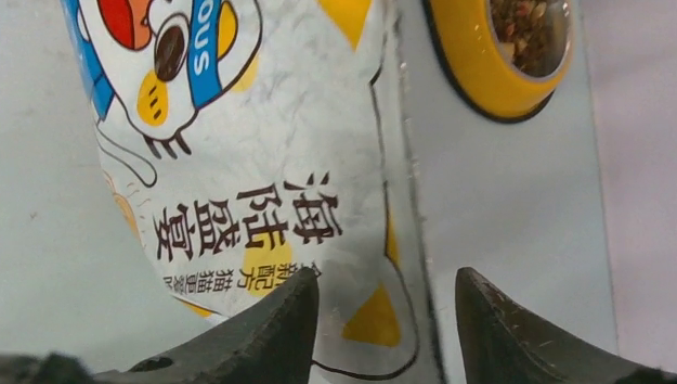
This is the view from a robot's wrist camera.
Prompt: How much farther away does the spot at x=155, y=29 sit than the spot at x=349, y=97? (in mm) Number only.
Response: 48

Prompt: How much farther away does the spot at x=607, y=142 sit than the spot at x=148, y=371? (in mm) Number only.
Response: 549

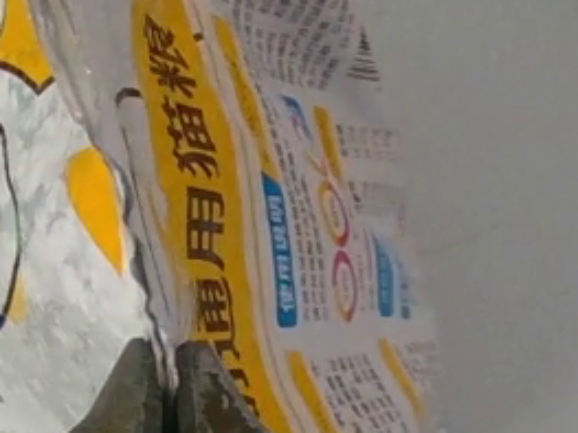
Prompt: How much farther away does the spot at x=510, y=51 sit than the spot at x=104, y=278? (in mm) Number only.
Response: 293

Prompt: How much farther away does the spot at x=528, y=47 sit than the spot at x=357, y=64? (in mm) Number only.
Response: 146

